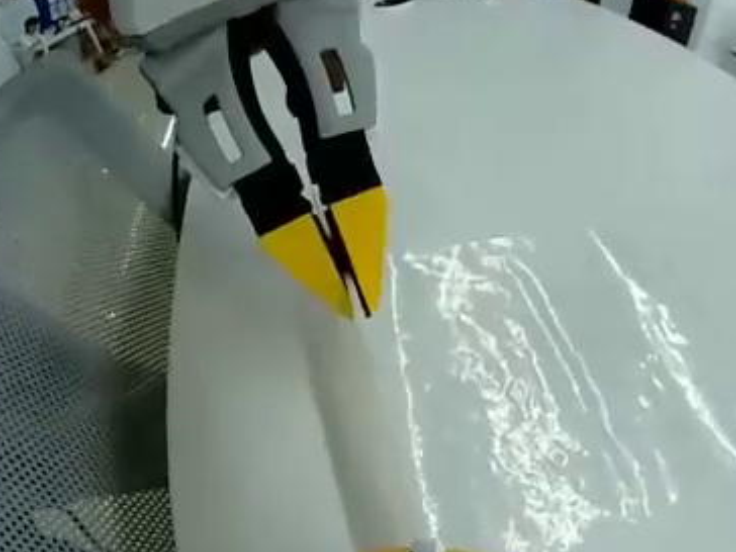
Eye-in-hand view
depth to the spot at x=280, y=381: 18.4 centimetres
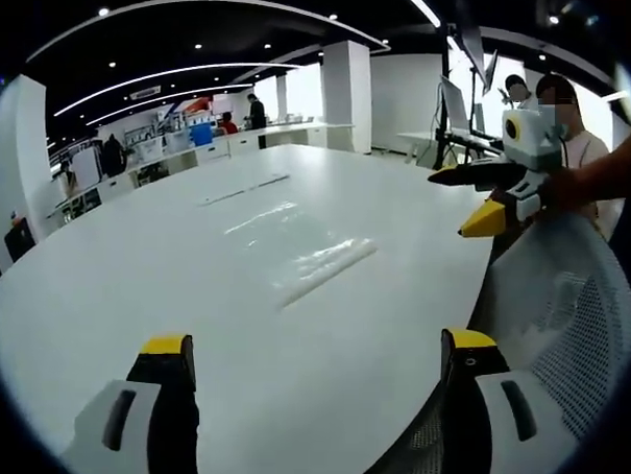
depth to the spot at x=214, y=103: 555.3 centimetres
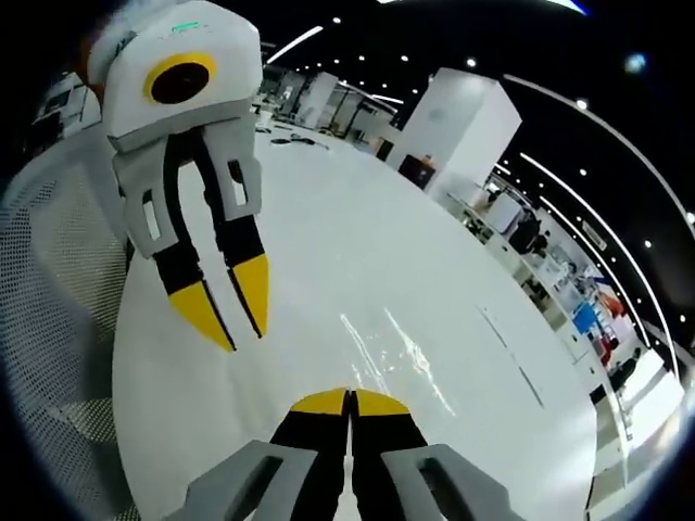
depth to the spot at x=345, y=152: 114.3 centimetres
